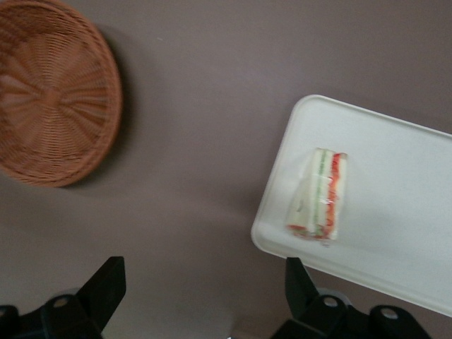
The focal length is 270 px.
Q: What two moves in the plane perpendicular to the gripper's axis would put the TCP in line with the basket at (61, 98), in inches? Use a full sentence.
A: To line the gripper up with the basket at (61, 98) in its own frame, it should move 10.7 in left and 5.0 in up.
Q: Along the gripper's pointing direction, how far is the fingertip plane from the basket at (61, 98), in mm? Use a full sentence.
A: Along the gripper's pointing direction, the basket at (61, 98) lies ahead of the fingertips by 330 mm.
